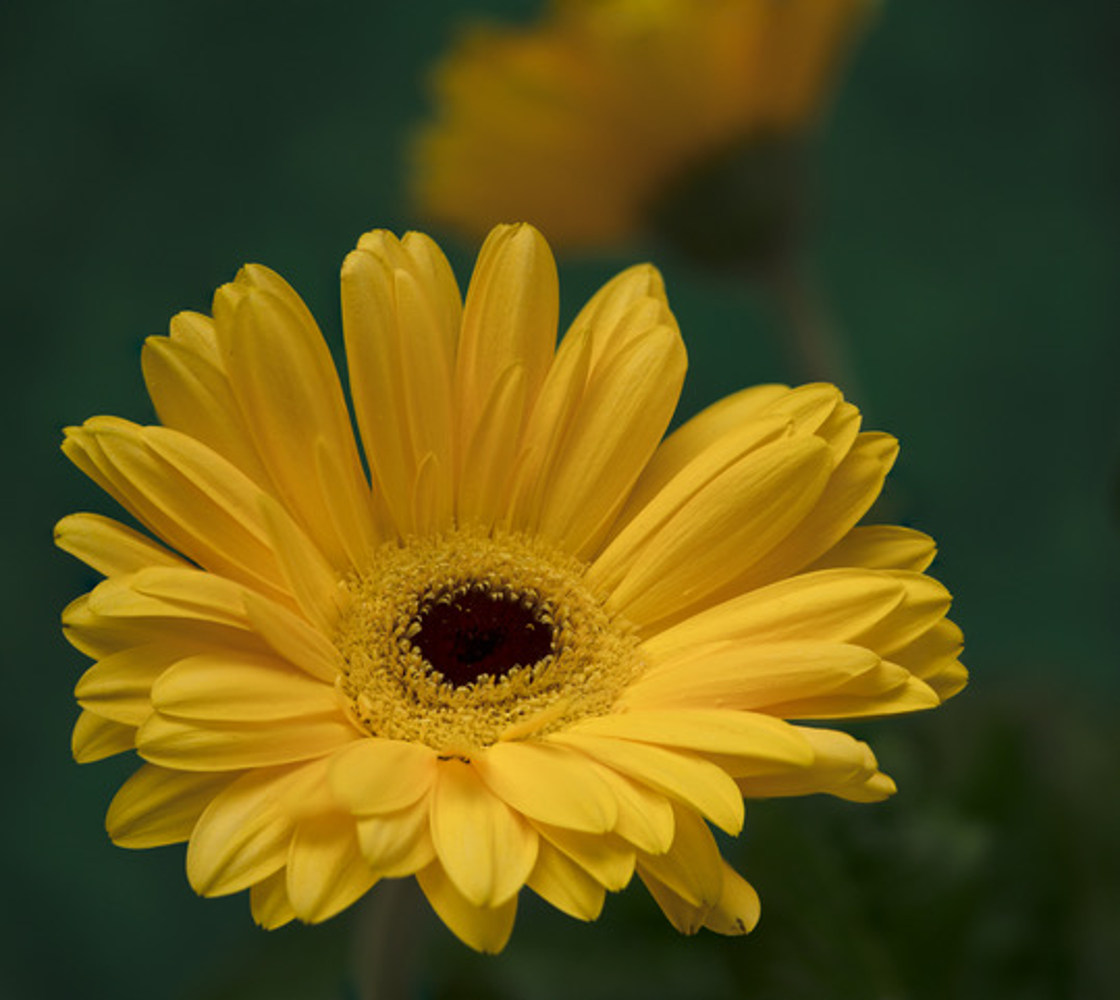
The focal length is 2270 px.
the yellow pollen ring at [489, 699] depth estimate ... 9 inches
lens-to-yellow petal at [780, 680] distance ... 8 inches
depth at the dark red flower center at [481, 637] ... 10 inches
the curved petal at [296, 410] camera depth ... 9 inches
